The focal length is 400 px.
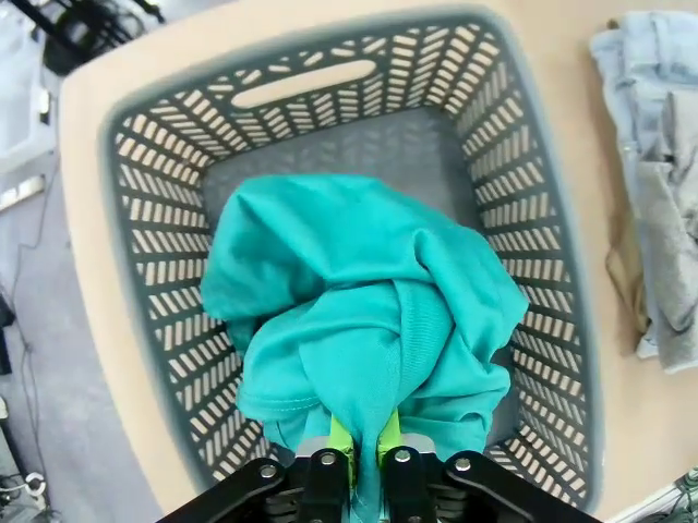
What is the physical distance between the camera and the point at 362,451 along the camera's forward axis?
0.105 meters

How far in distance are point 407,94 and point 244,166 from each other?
0.442ft

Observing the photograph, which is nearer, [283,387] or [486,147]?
[283,387]

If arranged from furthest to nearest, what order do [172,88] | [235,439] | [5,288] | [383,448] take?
[5,288], [235,439], [172,88], [383,448]

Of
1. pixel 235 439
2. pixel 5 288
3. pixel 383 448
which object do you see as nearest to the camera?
pixel 383 448

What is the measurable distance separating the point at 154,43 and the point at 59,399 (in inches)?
55.17

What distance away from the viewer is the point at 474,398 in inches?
5.18

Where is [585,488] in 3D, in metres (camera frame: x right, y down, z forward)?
(0.153, 0.142, 0.193)

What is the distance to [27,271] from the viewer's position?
1.110 metres

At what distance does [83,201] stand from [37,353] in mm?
1282

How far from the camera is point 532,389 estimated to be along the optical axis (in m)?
0.271

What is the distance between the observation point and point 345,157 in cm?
29.7

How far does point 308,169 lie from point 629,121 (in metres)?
0.278

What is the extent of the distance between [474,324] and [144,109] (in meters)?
0.195

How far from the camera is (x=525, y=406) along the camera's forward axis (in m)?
0.291

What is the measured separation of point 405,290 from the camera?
13.0cm

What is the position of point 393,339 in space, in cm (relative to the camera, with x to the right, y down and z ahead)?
(1.5, 2.3, 12.4)

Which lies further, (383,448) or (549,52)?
(549,52)

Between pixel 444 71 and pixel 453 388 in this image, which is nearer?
pixel 453 388

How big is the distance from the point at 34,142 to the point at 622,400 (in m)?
1.551

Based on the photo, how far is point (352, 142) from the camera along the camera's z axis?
0.971ft

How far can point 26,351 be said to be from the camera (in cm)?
112.1

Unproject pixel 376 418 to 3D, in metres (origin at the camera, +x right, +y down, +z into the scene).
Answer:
(0.009, 0.043, 0.107)
